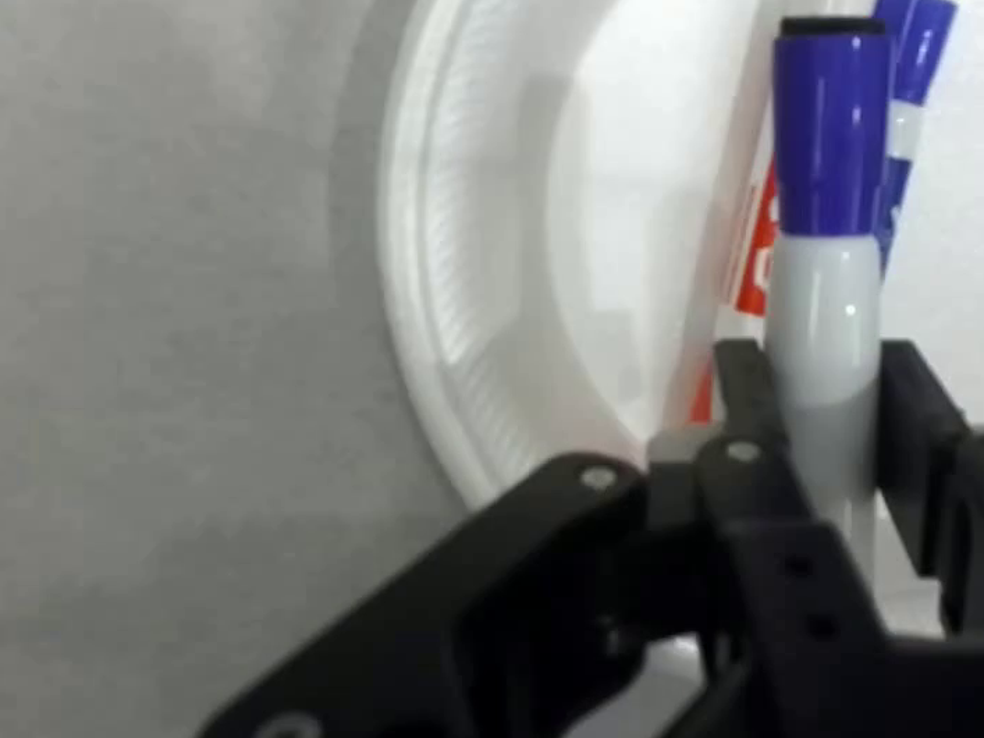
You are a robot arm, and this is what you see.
Do you know how wide the blue cap @ 831,49 is?
0.6 inches.
So how far is the blue cap @ 831,49 from the blue marker @ 917,11?
3.7 inches.
What is the longest measurement of the blue cap @ 831,49?
1.2 inches.
What's the distance to the blue cap @ 831,49 from the camera position?
5.7 inches.
